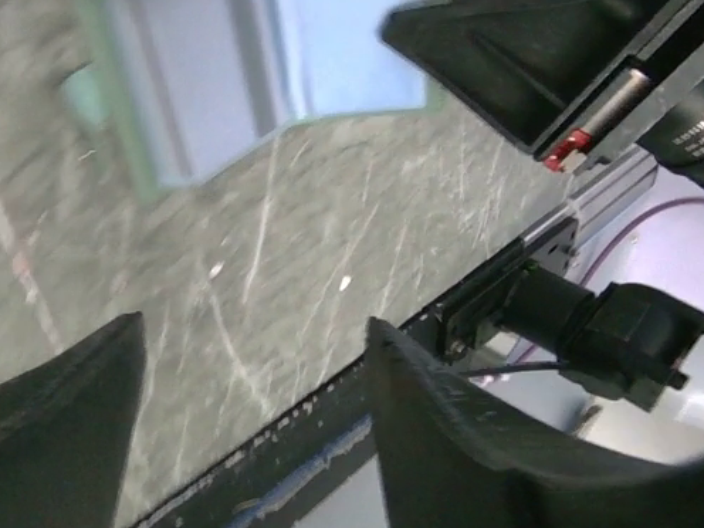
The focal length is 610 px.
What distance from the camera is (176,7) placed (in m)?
0.214

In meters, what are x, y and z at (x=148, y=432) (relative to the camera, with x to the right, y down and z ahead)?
(-0.109, 0.090, 0.317)

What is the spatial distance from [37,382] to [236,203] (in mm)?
207

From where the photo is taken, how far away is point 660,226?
0.765 m

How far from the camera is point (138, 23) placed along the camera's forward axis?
209 mm

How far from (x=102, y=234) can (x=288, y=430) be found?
0.216m

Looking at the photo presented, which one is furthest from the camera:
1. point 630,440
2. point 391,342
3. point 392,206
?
point 630,440

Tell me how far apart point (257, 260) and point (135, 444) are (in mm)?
117

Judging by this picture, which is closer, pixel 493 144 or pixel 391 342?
pixel 391 342

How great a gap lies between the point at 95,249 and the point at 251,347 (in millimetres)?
126

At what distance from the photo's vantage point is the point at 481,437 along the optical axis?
80 millimetres

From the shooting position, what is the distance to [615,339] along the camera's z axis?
476mm

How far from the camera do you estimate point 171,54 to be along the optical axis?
21.9cm

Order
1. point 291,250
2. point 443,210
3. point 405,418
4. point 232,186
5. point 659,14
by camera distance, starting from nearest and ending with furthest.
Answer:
point 405,418, point 659,14, point 232,186, point 291,250, point 443,210

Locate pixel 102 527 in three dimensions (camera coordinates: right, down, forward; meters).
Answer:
(-0.047, 0.050, 0.110)

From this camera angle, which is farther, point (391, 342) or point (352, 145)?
point (352, 145)

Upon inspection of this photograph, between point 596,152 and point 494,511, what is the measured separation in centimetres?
21.5

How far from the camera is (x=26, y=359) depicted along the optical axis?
0.802 feet

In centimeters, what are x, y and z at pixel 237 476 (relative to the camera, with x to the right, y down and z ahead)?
(-7.5, 13.8, 39.3)

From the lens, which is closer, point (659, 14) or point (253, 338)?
point (659, 14)

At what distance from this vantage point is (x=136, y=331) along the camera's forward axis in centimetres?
13.7

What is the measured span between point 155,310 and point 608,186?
518mm

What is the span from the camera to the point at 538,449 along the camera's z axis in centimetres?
7.6
